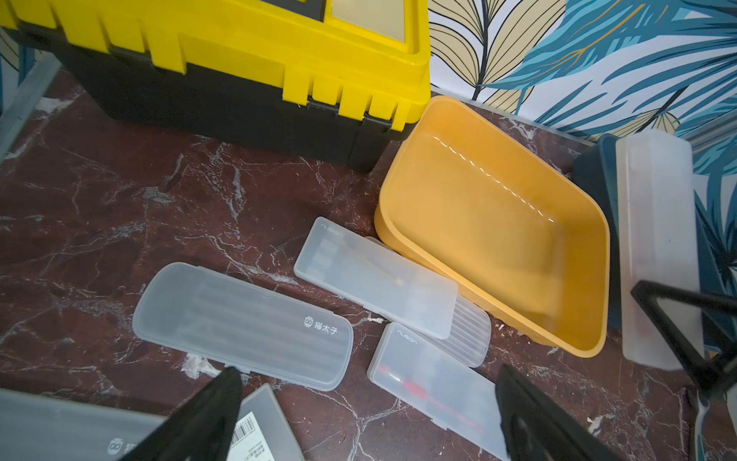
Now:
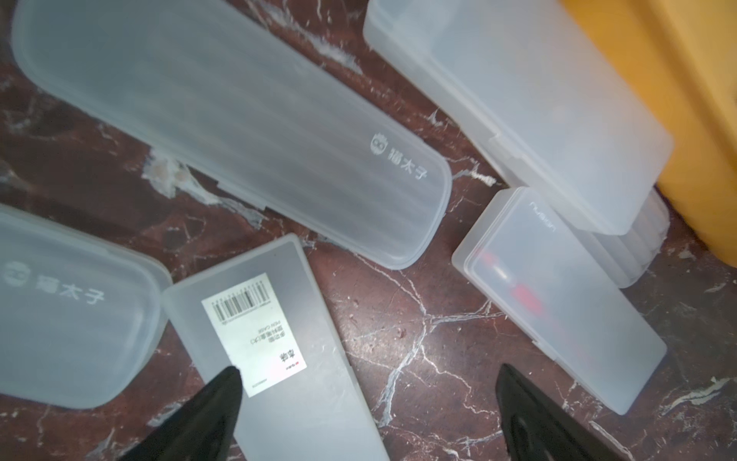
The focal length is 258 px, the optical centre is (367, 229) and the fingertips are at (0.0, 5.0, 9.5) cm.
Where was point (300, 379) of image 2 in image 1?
out of view
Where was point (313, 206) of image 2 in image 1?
[276, 364]
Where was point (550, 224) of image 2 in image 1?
[413, 340]
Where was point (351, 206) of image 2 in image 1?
[298, 358]
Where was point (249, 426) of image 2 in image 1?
out of view
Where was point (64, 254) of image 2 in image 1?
[138, 428]
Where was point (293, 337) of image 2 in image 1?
[270, 451]
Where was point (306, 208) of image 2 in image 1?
[272, 366]
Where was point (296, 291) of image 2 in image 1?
[271, 420]
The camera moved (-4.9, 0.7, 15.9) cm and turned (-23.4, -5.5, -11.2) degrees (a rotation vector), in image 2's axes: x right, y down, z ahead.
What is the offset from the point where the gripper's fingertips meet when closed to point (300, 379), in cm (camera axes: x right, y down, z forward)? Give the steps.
Same point in image 1: out of view, so can't triangulate
Depth by eye ~ 15.0 cm
Right of the camera ~ -3.9 cm
Down from the camera ~ 8.2 cm
Offset = (right, down, depth) - fingertips = (-3.9, 8.2, 15.0) - (0.0, 5.0, 9.5) = (-3.9, 3.2, 5.5) cm
If I closed now, would that point be between the fingertips? no
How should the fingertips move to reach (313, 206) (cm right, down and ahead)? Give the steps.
Same point in image 1: (276, 364)
Lens distortion: small, but non-square pixels can throw off triangulation
Depth by eye ~ 14.7 cm
Right of the camera = (x - centre x) * depth / focal length = (313 - 367) * 14.7 / 258 = -3.1 cm
Down from the camera = (y - centre y) * depth / focal length = (206 - 229) * 14.7 / 258 = -1.3 cm
Offset = (right, down, depth) - fingertips = (-3.1, -1.3, 14.7) - (0.0, 5.0, 9.5) = (-3.1, -6.3, 5.2) cm
If I closed now, would that point be between the fingertips? no
